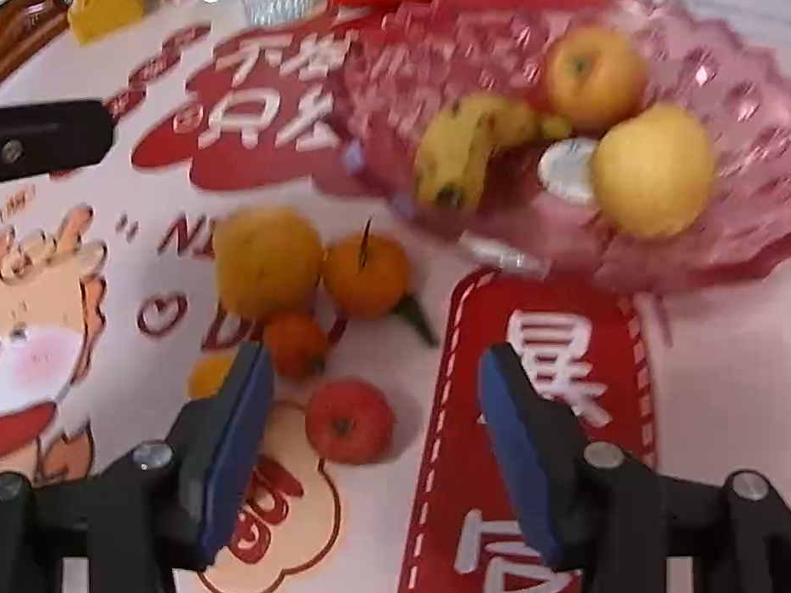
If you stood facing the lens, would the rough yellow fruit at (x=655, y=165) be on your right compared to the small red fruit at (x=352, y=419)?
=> no
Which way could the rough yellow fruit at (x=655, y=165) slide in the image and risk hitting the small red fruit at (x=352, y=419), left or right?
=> left
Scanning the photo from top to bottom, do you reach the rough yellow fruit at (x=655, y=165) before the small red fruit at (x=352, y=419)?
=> yes
